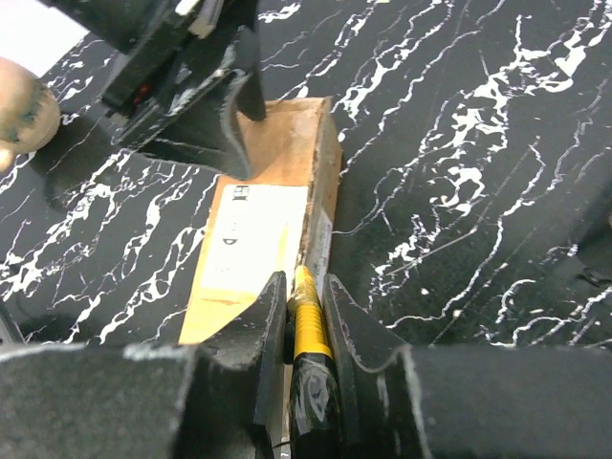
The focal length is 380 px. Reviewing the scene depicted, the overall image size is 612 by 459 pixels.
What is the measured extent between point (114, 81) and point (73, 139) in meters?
0.33

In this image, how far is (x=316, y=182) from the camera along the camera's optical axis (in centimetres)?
25.7

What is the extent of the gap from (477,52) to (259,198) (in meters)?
0.25

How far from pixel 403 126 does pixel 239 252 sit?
0.19 metres

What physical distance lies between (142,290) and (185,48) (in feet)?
0.80

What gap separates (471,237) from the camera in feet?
0.93

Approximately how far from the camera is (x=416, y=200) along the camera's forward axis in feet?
1.01

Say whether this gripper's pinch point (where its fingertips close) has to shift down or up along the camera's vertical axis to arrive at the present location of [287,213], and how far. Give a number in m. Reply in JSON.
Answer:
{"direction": "up", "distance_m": 0.032}

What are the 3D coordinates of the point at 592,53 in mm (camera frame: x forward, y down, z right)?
(310, -151, 236)

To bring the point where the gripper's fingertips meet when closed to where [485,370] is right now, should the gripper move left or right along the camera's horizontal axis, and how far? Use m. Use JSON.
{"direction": "right", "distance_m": 0.017}

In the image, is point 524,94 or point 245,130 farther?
point 524,94

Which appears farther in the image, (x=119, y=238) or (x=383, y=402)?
(x=119, y=238)

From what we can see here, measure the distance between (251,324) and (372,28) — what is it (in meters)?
0.38

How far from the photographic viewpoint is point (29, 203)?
0.43m

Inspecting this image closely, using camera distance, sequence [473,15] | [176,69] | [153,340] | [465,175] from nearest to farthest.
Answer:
[176,69], [465,175], [153,340], [473,15]

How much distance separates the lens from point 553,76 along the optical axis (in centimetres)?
31.2

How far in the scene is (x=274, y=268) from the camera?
0.780ft

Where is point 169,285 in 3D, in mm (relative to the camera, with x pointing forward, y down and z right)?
(341, 47, -128)

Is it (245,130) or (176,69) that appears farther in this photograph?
(245,130)

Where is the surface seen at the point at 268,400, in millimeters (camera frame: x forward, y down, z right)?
(69, 31, -8)

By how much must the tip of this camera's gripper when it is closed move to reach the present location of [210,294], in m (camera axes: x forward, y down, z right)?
(0.095, 0.020, -0.063)

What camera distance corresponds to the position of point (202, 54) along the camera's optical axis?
0.17 m

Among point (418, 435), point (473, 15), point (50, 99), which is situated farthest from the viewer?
point (50, 99)

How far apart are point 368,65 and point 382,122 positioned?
7.1 cm

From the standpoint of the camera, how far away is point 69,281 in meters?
0.37

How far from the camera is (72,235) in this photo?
0.40 metres

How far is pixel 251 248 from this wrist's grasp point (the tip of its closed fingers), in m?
0.10
